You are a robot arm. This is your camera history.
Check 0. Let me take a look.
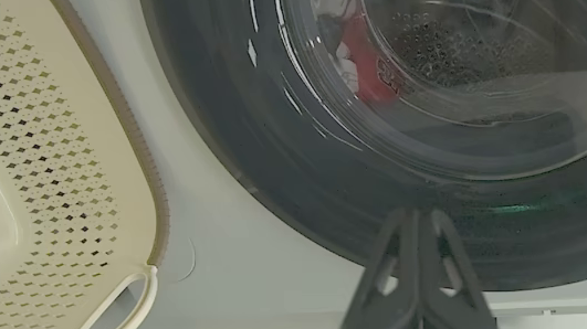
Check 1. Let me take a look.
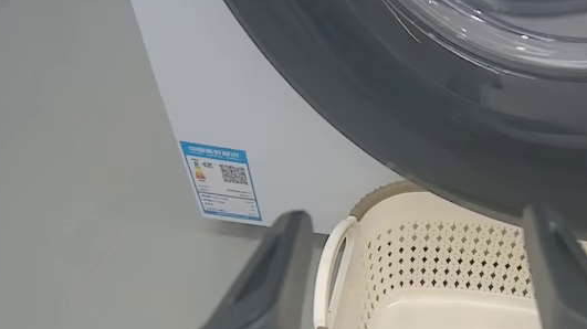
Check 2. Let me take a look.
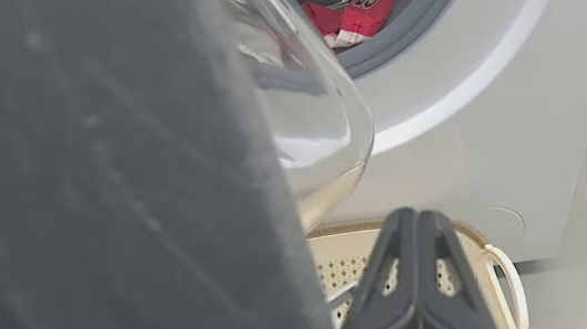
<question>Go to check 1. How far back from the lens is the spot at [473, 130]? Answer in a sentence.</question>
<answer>That's 31.3 centimetres.</answer>
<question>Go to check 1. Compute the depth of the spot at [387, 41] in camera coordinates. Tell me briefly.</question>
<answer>Roughly 31.0 centimetres from the viewpoint.</answer>
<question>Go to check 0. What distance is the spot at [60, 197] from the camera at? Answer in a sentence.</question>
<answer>Its depth is about 47.4 centimetres.</answer>
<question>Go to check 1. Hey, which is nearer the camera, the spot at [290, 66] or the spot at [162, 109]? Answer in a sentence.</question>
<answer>The nearer one is the spot at [290, 66].</answer>
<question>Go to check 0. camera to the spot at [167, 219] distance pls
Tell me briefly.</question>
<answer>Depth: 46.6 centimetres.</answer>
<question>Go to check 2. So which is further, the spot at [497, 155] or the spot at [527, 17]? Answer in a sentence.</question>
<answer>My answer is the spot at [497, 155].</answer>
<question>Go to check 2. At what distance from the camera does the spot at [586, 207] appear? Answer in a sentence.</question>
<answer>It's about 63.4 centimetres away.</answer>
